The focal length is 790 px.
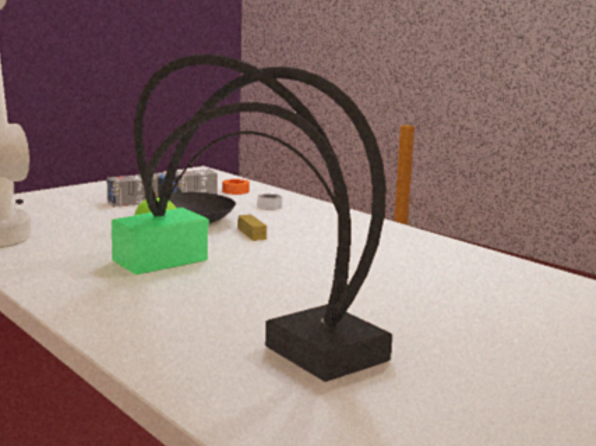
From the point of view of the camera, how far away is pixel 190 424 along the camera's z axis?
669mm

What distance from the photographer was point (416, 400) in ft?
2.41

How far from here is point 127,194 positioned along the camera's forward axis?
132.7 cm

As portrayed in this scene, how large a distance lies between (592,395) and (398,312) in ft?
0.76

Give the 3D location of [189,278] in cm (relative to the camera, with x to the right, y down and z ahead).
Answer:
(-14.0, 7.1, 100.8)

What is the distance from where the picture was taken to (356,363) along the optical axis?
2.546 feet

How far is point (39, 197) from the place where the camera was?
4.489 feet

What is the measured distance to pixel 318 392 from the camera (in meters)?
0.74

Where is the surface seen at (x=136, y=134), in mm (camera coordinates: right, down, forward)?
(-206, -113, 981)

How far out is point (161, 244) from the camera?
1.02 meters

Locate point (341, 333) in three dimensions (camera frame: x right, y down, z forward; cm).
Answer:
(4.1, 10.8, 78.9)

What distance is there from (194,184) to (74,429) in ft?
3.90

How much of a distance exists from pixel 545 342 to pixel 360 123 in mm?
326

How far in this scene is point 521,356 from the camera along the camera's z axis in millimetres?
840

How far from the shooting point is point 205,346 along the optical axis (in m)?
0.82
